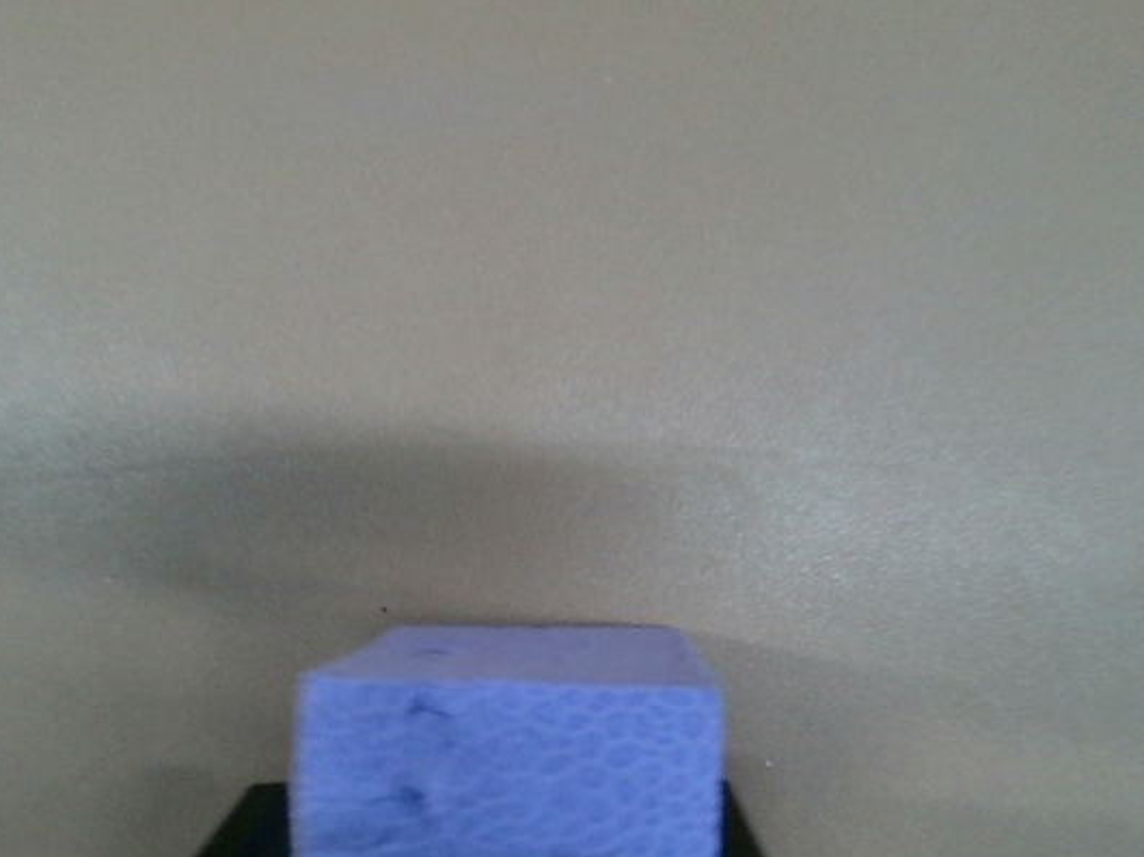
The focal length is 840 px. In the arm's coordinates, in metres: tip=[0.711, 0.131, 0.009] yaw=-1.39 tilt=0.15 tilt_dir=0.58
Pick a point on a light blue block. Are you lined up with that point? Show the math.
Light blue block: at (506, 789)
Spot straight below the gripper: (491, 806)
Offset right in the picture ≈ 0.008 m
Offset up in the picture ≈ 0.021 m
Picture right, in the arm's axes = (cos(yaw), sin(yaw)) = (cos(-1.39), sin(-1.39)) = (0.180, -0.984)
Picture up, in the arm's axes = (-sin(yaw), cos(yaw)) = (0.984, 0.180)
Move = offset right * picture right + offset up * picture up = 0.008 * (0.180, -0.984) + 0.021 * (0.984, 0.180) = (0.022, -0.004) m
Target = tip + move = (0.711, 0.131) + (0.022, -0.004) = (0.733, 0.127) m
Distance to move = sqrt(0.022^2 + (-0.004)^2) = 0.022 m
Lined up (within 0.02 m)? 0.022 >= 0.02, so no
